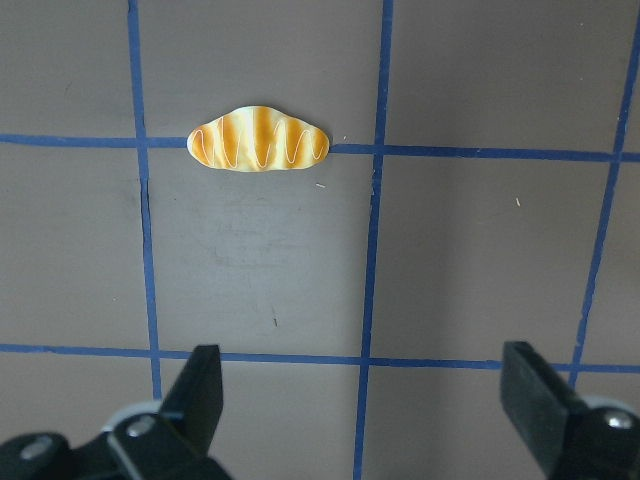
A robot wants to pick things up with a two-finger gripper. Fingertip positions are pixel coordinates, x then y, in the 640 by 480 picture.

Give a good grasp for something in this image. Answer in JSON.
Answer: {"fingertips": [[258, 95], [261, 179]]}

